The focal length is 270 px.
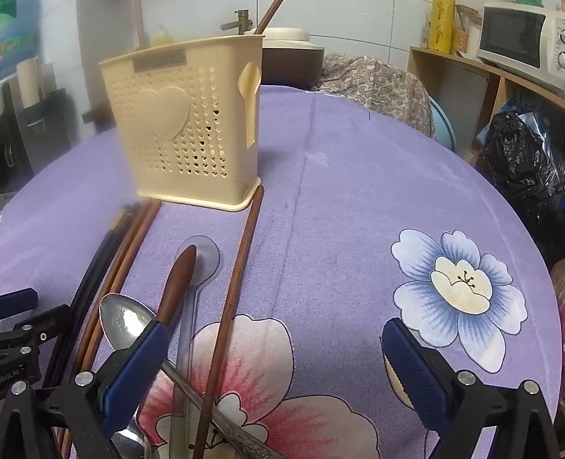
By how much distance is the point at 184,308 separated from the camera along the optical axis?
0.555 ft

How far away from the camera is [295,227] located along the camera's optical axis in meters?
0.23

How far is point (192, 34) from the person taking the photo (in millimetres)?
927

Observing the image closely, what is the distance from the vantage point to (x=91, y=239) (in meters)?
0.22

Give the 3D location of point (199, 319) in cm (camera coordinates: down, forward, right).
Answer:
(5.8, 16.3, -5.4)

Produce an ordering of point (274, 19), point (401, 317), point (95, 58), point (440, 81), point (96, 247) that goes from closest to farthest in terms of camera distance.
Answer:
point (401, 317) → point (96, 247) → point (95, 58) → point (274, 19) → point (440, 81)

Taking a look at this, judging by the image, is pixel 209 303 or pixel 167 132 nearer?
pixel 209 303

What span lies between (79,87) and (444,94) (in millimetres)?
1556

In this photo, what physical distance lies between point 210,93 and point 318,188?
14.9 cm

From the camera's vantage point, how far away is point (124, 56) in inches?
6.29

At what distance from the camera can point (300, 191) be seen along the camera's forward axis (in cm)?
27.4

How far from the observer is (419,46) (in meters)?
0.93

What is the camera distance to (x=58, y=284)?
17.2 centimetres

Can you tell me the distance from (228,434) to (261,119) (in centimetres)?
43.7

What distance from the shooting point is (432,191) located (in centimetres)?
28.6

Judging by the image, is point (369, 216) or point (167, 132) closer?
point (167, 132)

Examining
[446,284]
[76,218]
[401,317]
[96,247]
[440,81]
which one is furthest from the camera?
[440,81]

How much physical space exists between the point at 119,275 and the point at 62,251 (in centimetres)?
9.3

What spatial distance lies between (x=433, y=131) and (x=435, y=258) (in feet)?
2.50

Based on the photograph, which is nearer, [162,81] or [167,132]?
[162,81]

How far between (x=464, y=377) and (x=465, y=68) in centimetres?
127.5

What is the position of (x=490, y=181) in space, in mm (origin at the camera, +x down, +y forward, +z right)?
(-127, 513, 513)

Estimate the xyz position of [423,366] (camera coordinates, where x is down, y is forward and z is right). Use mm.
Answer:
(44, 71, 47)
